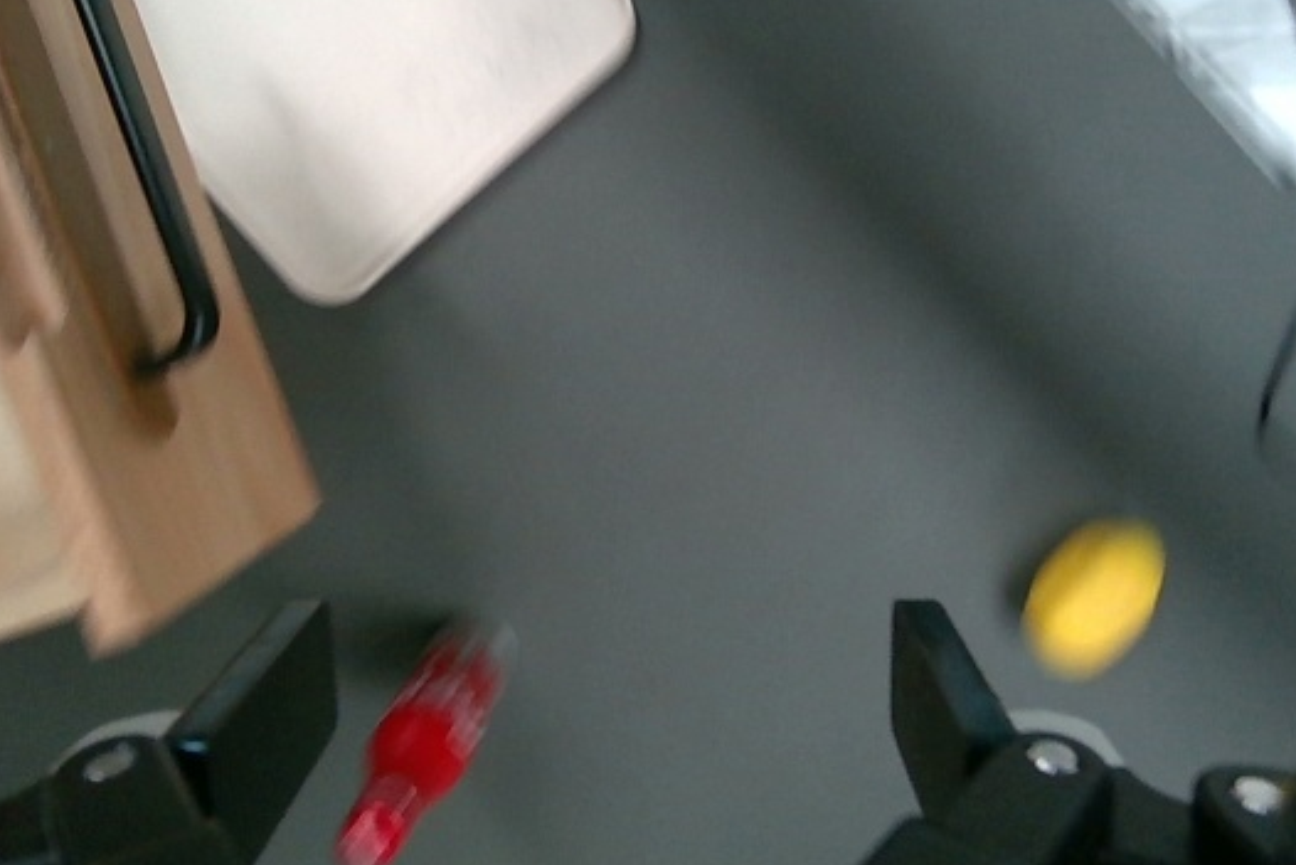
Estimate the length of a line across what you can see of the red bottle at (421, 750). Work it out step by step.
Physical size ≈ 5.3 cm
Opposite edges: (378, 722), (460, 777)
Size in pixels = √((460 - 378)² + (777 - 722)²) = 99 px
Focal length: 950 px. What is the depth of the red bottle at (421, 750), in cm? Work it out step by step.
Distance from the camera = focal length × physical size / size in pixels = 950 × 5.3 / 99 = 50.9 cm
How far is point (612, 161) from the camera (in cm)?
58.4
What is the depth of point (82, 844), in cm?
8.5
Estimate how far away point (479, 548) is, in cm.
59.6
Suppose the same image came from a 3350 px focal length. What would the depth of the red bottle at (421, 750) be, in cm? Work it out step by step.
Distance from the camera = focal length × physical size / size in pixels = 3350 × 5.3 / 99 = 179.3 cm
